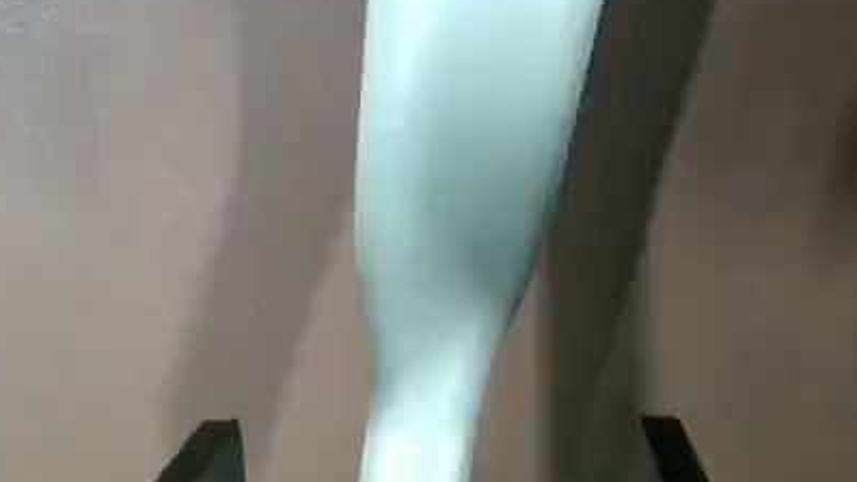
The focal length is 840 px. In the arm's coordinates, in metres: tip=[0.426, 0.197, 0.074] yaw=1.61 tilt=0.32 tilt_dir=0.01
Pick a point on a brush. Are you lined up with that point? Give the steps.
Brush: at (493, 59)
Where the gripper would land: (449, 413)
Error right in the image ≈ 0.009 m
Error up in the image ≈ 0.070 m
Image right, in the arm's axes = (cos(yaw), sin(yaw)) = (cos(1.61), sin(1.61)) = (-0.039, 0.999)
Image up, in the arm's axes = (-sin(yaw), cos(yaw)) = (-0.999, -0.039)
Move = error right · image right + error up · image up = 0.009 · (-0.039, 0.999) + 0.070 · (-0.999, -0.039) = (-0.070, 0.006) m
Target = tip + move = (0.426, 0.197) + (-0.070, 0.006) = (0.356, 0.203) m
Distance to move = √((-0.070)² + 0.006²) = 0.070 m
Lined up (within 0.02 m)? 0.070 ≥ 0.02, so no
